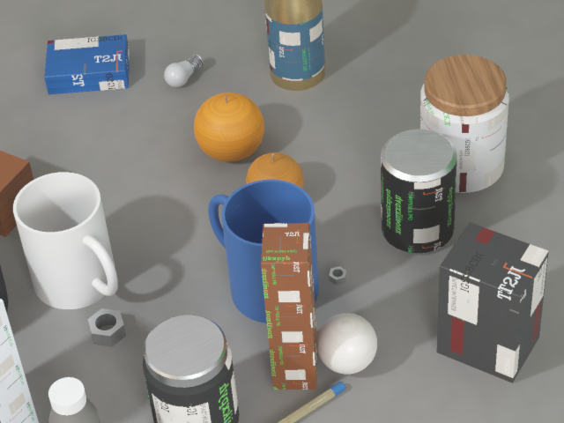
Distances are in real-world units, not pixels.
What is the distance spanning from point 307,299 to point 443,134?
0.291 m

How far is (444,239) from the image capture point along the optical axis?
1476 mm

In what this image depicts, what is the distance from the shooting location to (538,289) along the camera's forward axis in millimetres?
1328

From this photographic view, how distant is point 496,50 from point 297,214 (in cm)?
40.2

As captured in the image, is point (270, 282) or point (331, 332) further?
point (331, 332)

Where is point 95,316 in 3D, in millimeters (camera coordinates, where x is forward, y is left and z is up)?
(1426, 181, -102)

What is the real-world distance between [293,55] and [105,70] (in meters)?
0.218

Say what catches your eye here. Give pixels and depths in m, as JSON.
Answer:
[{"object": "ball", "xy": [346, 343], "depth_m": 1.343}]

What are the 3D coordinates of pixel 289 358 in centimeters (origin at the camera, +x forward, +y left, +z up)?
(133.8, -0.7, -13.4)

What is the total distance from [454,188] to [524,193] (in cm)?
12.5

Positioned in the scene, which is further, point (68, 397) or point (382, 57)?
point (382, 57)

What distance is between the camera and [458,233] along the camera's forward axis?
59.05 inches

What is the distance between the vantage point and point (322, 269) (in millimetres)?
1476

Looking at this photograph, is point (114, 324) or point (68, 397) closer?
point (68, 397)

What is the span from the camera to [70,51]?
1696mm

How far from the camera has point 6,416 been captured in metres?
1.292

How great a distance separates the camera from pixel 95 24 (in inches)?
69.80

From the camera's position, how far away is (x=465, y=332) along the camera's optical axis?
134.9cm
